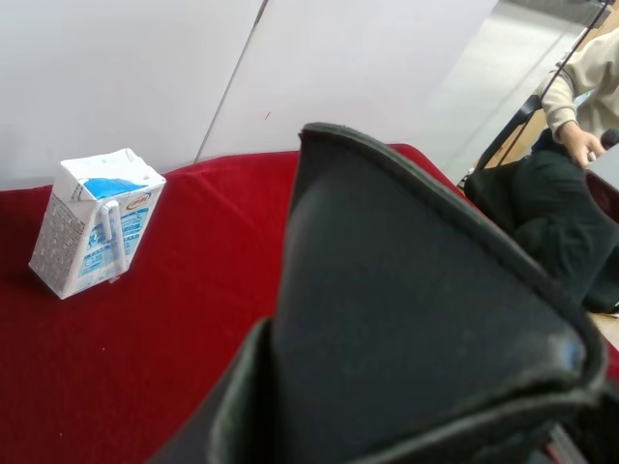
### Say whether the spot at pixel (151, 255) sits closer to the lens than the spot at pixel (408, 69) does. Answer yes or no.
Yes

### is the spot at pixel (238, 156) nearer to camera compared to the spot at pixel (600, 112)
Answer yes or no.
Yes

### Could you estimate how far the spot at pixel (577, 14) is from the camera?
Approximately 113cm

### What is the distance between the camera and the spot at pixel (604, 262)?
Approximately 111cm

